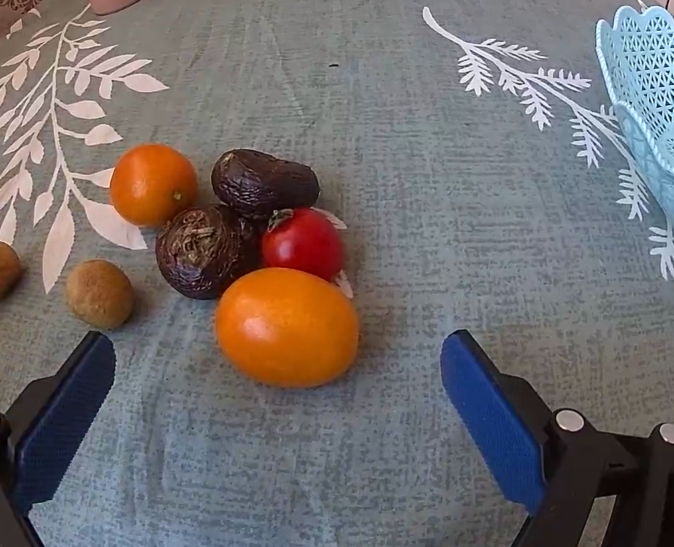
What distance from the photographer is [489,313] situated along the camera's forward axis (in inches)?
5.61

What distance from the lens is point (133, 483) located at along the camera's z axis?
112 mm

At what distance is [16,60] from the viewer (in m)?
0.261

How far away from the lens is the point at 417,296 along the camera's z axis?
148 mm

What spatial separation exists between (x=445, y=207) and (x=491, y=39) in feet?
0.510

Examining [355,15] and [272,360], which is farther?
[355,15]

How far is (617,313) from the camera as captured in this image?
0.137 meters

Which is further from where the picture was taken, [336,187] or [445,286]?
[336,187]

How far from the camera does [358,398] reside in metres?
0.129

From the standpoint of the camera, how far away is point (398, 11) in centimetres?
25.4

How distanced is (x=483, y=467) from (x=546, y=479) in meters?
0.054

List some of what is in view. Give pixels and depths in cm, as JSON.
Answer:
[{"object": "red tomato", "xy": [303, 243], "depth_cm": 13.7}, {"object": "large orange fruit", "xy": [287, 327], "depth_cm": 11.3}]

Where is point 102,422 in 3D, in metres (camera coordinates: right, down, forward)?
(-0.080, 0.055, 0.122)

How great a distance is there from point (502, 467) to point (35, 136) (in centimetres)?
29.8

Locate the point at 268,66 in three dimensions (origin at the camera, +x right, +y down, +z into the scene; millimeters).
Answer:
(-39, -126, 227)

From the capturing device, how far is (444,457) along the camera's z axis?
0.117m

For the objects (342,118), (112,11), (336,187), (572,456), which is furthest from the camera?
(112,11)

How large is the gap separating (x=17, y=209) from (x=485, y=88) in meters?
0.275
